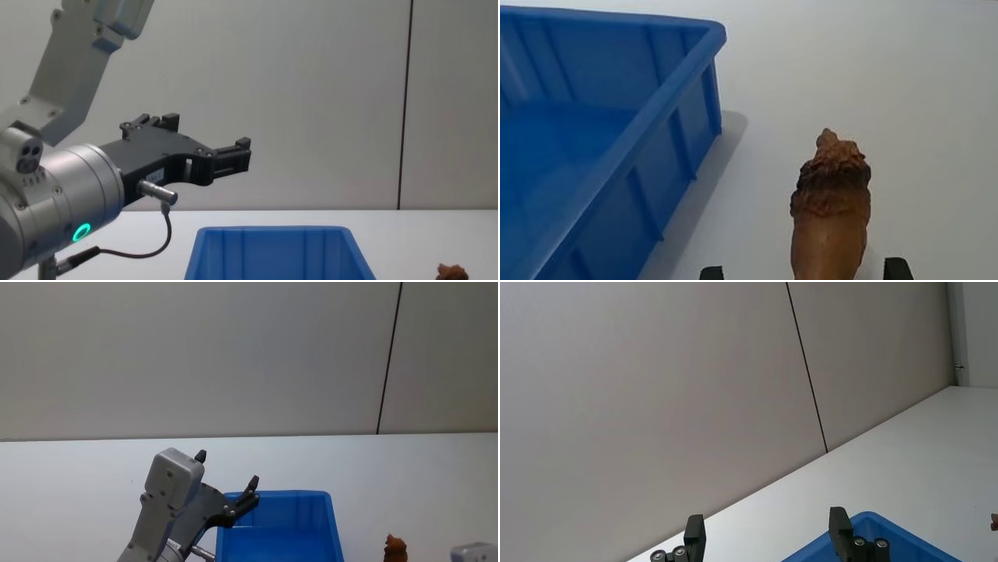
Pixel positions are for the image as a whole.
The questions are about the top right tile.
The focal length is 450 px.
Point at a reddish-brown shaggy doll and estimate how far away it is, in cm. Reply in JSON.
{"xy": [827, 220], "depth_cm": 17.6}
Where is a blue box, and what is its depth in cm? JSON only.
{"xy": [533, 186], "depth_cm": 26.8}
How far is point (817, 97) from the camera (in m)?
0.339
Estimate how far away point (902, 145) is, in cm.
29.6
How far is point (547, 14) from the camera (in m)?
0.293
